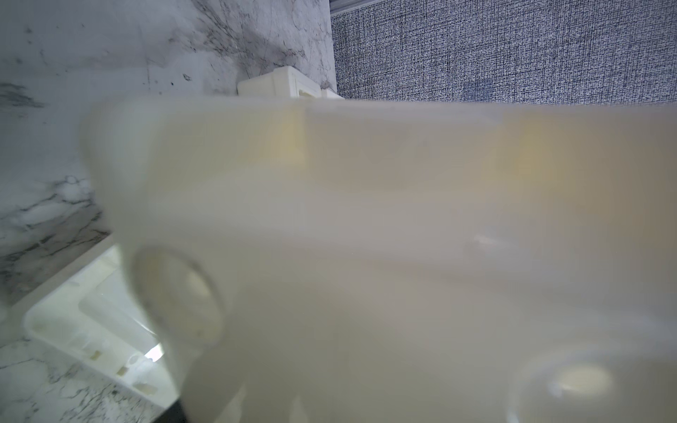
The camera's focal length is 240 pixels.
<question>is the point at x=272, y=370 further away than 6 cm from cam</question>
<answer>yes</answer>
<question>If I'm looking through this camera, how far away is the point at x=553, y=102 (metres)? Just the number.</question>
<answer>0.536</answer>
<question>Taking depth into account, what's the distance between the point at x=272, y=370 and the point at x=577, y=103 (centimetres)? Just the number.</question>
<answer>75.4</answer>
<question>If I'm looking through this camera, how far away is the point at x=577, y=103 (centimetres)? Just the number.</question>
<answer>52.3</answer>
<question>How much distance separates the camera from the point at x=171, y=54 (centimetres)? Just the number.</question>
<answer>20.8</answer>
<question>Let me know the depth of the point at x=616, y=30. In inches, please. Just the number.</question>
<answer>18.8</answer>
